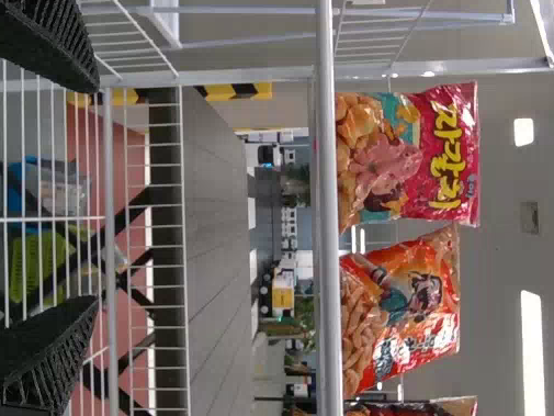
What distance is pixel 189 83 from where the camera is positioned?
548 mm

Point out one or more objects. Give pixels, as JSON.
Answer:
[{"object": "red-and-pink bag", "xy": [409, 155]}]

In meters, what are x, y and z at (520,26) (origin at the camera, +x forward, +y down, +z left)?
(1.478, -0.628, -0.843)

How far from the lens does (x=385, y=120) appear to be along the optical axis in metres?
0.47

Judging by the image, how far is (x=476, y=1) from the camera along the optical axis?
1486mm

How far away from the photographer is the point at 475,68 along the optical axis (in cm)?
53.9

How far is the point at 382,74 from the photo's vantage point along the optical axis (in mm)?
545

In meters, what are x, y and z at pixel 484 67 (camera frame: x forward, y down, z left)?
(0.540, -0.178, -0.261)

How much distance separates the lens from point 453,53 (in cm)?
149.7

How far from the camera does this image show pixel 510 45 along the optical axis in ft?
4.86

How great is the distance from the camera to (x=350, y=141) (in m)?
0.47
